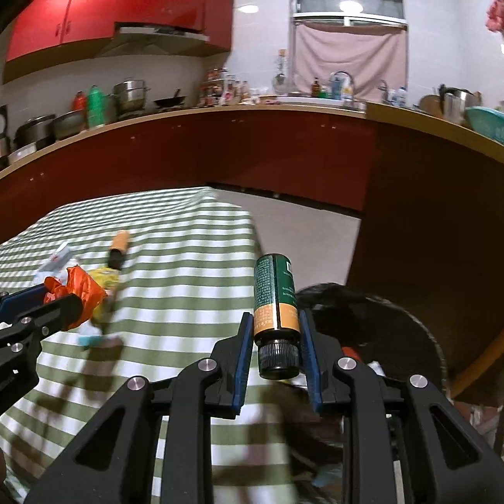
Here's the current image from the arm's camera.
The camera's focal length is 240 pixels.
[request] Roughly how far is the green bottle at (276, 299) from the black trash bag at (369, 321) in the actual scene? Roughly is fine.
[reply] 25 centimeters
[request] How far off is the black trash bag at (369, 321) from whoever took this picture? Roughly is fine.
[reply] 31 centimeters
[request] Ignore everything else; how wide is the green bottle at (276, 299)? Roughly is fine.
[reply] 2 centimeters
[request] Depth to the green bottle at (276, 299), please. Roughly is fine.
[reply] 12 centimeters
